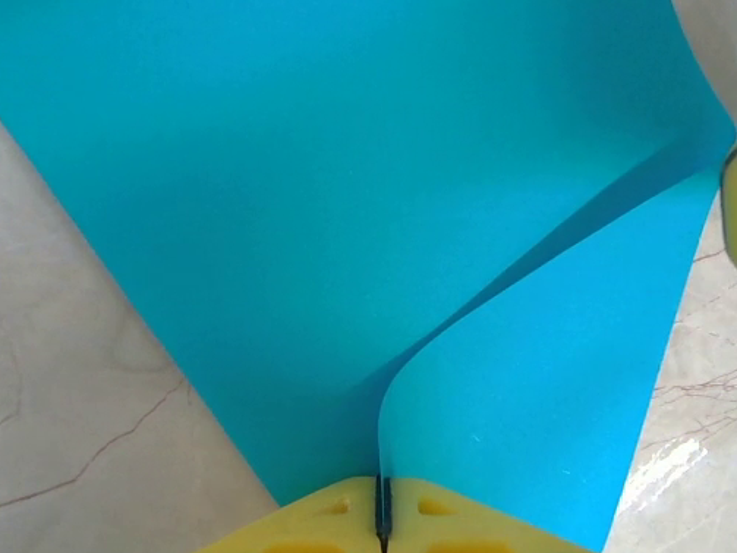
Question: At what distance from the camera does the surface at (169,172) appear in millimetres? Answer in JSON.
Answer: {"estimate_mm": 76}

Question: From the viewpoint of this shot, is the surface at (424,305) under 220 millimetres away? Answer in JSON.
Answer: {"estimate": true}

Question: What's the length of the vector from the surface at (424,305) to the surface at (506,320) in millimetres? Answer in JSON.
Answer: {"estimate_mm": 15}

Question: What's the depth of the surface at (383,242) in this frame in millimetres? Answer in JSON.
Answer: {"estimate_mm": 86}

Question: Out of the surface at (248,65) and the surface at (689,505), which is closer in? Answer in JSON.
Answer: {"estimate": "surface at (248,65)"}

Question: If I drew a straight line from the surface at (169,172) to the surface at (248,65), how long would it be in millimetres? Answer in JSON.
Answer: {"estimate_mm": 18}

Question: does the camera sit more than 200 millimetres from the surface at (506,320)
Answer in JSON.
Answer: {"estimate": false}

Question: What's the z-distance of the surface at (553,242) from the camera in millimetres? Answer in JSON.
Answer: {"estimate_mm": 95}

